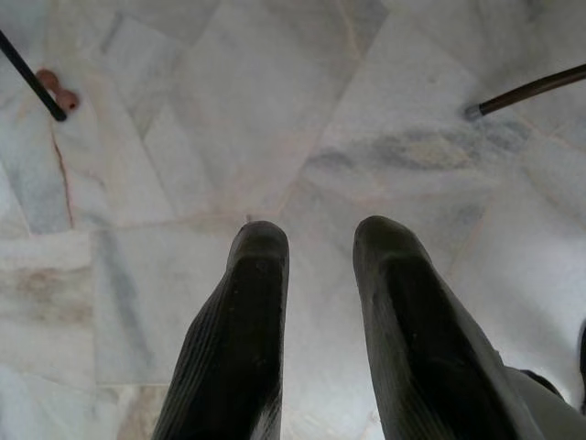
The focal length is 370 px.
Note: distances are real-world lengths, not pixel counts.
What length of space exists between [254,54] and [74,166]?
0.449 metres

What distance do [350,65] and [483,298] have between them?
1.538ft

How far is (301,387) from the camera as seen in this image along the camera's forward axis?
64.8cm

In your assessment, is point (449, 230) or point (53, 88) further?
point (53, 88)

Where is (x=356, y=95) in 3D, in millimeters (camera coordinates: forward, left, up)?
(676, -112, 226)

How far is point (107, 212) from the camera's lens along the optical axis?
2.508ft

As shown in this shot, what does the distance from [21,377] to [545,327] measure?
3.275 feet

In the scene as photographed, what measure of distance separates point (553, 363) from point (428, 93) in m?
0.485

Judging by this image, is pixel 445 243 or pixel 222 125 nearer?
pixel 445 243

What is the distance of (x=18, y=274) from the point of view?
798 millimetres

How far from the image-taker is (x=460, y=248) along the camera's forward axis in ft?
2.036

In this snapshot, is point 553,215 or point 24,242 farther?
point 24,242

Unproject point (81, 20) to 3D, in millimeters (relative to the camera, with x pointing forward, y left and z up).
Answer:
(836, 483, 451)

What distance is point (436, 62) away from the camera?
0.657m

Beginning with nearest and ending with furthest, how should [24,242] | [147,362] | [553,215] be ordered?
1. [553,215]
2. [147,362]
3. [24,242]

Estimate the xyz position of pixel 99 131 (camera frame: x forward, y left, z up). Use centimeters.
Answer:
(79.4, 41.9, 19.0)

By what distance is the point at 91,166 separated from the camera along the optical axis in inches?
30.98

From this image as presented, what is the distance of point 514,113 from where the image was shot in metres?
0.625

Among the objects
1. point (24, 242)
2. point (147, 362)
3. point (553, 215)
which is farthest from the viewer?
point (24, 242)

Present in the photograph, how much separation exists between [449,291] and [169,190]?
0.726 meters

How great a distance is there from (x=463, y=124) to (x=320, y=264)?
0.346 m

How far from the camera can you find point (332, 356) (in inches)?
25.29

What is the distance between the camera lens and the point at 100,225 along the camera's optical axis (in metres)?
0.765
